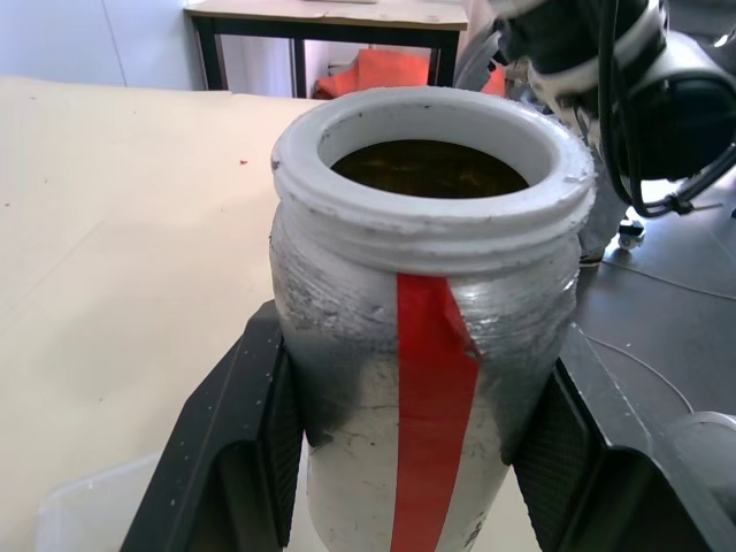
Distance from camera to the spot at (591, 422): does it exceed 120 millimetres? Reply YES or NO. NO
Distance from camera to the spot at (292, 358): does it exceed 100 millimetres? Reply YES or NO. NO
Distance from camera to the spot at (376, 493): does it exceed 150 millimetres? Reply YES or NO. NO
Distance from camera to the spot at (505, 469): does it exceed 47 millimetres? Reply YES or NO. YES
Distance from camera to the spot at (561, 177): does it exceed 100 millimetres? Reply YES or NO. NO
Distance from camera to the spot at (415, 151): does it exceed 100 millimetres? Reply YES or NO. NO
